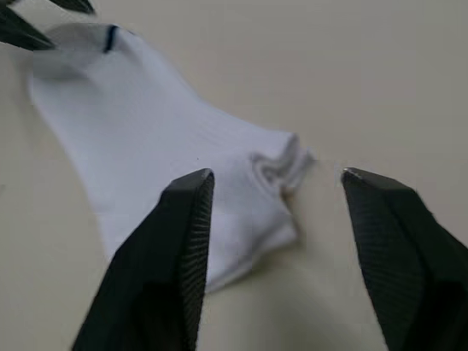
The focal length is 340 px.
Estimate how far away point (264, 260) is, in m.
0.136
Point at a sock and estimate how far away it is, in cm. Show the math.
Pixel: (133, 128)
Edge pixels: (103, 244), (196, 95)
Size in pixels = √((196 - 103)² + (244 - 95)²) = 176 px
Physical size ≈ 9.7 cm
Distance from the camera = focal length · physical size / size in pixels = 340 · 9.7 / 176 = 18.7 cm
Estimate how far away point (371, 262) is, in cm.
7.9
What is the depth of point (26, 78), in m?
0.257
